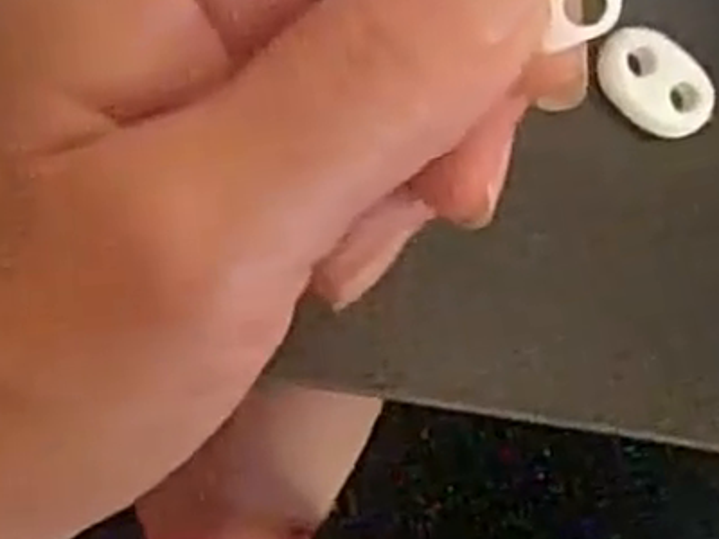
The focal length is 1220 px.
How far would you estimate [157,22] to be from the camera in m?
0.136

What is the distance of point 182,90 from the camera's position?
0.137 metres

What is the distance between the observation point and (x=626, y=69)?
0.225 meters

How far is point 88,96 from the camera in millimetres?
133

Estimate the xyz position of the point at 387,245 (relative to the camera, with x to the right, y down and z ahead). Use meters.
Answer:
(0.004, -0.004, 0.180)

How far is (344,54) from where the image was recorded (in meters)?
0.134

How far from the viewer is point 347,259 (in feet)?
0.584

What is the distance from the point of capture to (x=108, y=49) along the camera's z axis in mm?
134

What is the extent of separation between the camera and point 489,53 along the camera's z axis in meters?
0.146

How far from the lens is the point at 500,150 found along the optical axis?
17.1 centimetres
